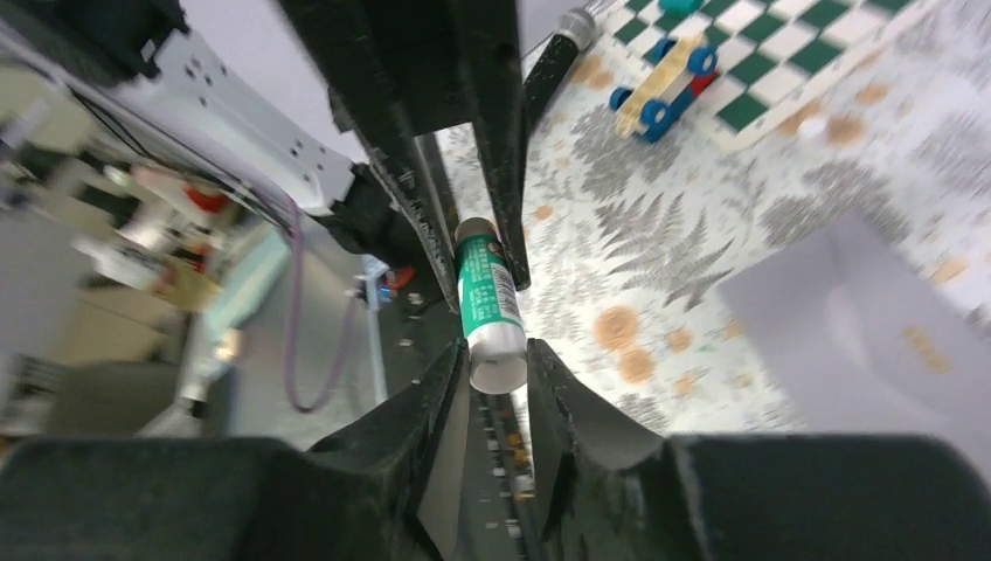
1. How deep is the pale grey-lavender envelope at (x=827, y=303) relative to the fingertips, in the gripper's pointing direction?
Approximately 13.3 centimetres
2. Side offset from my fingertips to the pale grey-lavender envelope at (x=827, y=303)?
22.9 centimetres right
